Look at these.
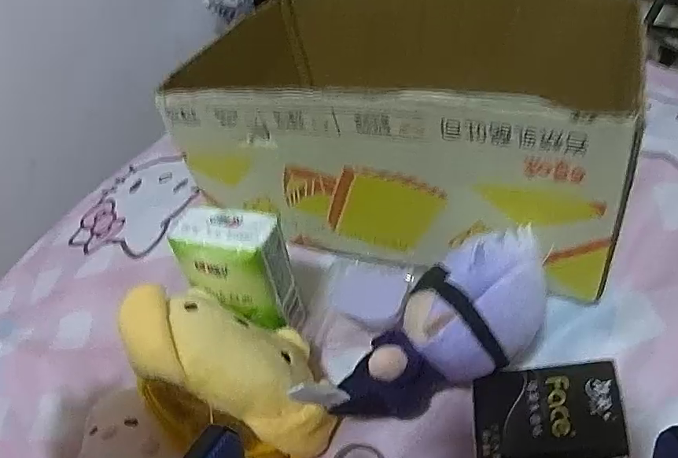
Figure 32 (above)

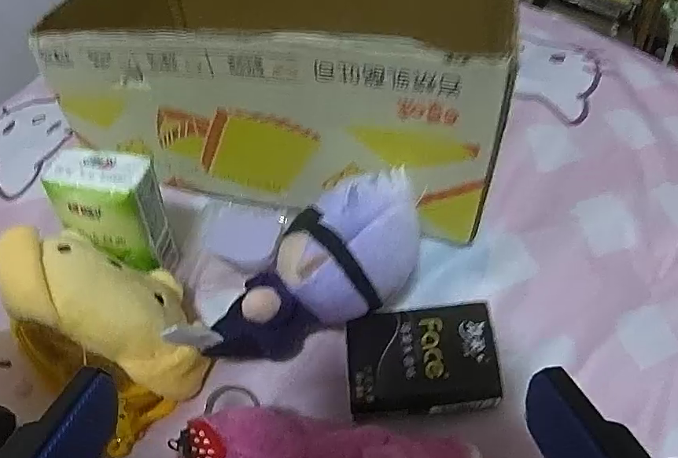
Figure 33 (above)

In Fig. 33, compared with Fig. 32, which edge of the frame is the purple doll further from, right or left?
Right.
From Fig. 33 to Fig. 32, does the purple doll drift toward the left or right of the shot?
Right.
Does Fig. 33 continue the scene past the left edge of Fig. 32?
No.
